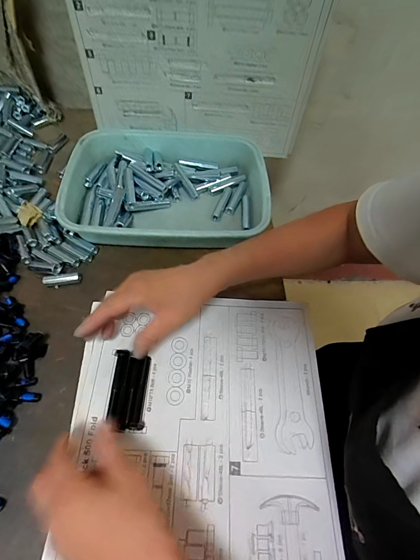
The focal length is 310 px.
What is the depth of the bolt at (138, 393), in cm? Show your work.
Edges: (143, 357), (134, 429)
Physical size ≈ 8.3 cm
Size in the image = sqrt((143 - 134)^2 + (429 - 357)^2) = 73 px
Depth = focal length * physical size / size in the image = 310 * 8.3 / 73 = 35.2 cm
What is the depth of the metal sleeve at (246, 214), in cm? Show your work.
Edges: (245, 193), (246, 230)
Physical size ≈ 6.1 cm
Size in the image = sqrt((246 - 245)^2 + (230 - 193)^2) = 37 px
Depth = focal length * physical size / size in the image = 310 * 6.1 / 37 = 51.1 cm
